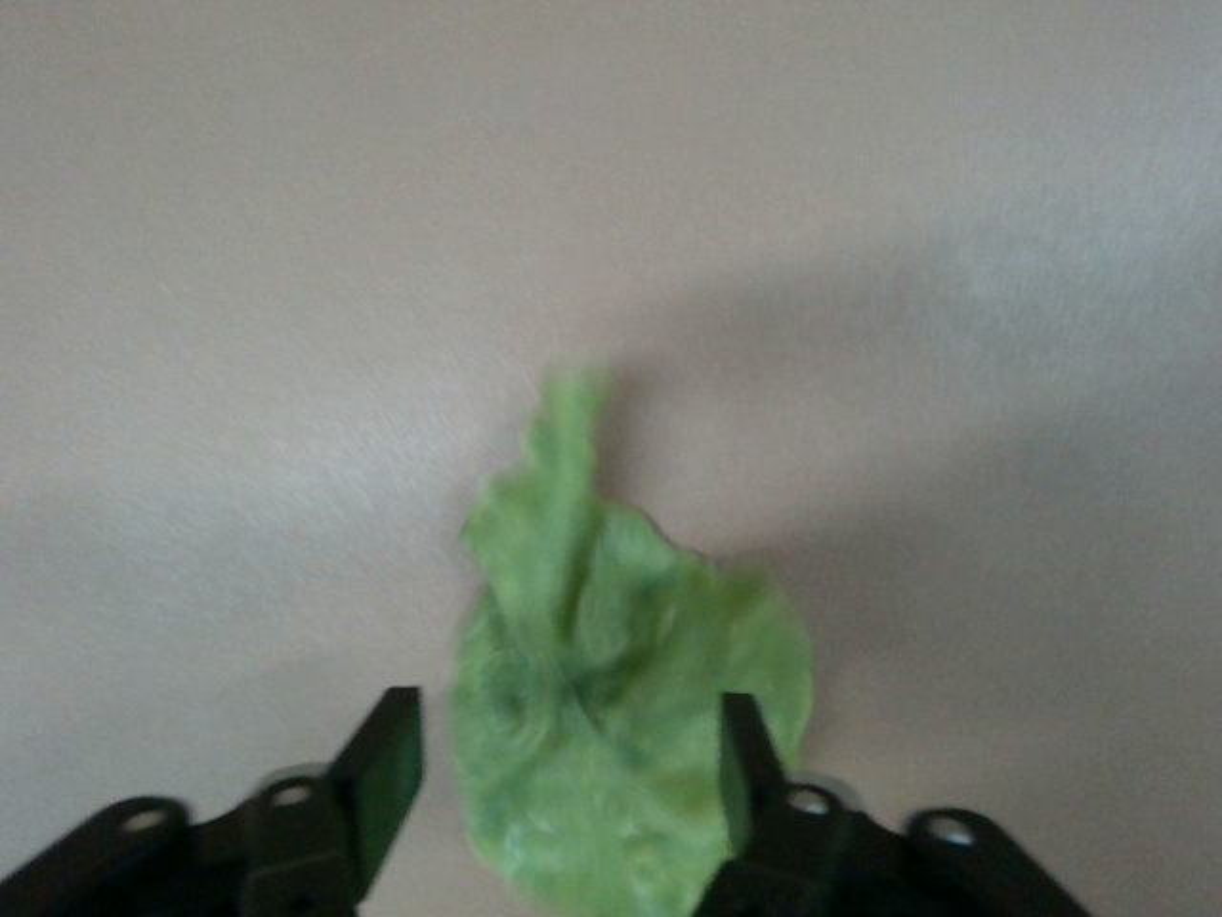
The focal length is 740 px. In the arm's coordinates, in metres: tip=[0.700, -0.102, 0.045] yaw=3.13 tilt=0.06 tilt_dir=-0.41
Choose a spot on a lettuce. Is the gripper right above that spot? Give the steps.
Lettuce: at (604, 639)
Spot straight below the gripper: (586, 685)
Error right in the image ≈ 0.005 m
Error up in the image ≈ 0.013 m
Image right, in the arm's axes = (cos(yaw), sin(yaw)) = (cos(3.13), sin(3.13)) = (-1.000, 0.012)
Image up, in the arm's axes = (-sin(yaw), cos(yaw)) = (-0.012, -1.000)
Move = error right × image right + error up × image up = 0.005 × (-1.000, 0.012) + 0.013 × (-0.012, -1.000) = (-0.005, -0.013) m
Goal = tip + move = (0.700, -0.102) + (-0.005, -0.013) = (0.695, -0.115) m
Length of the move = √((-0.005)² + (-0.013)²) = 0.014 m
Lined up (within 0.02 m)? 0.014 < 0.02, so yes
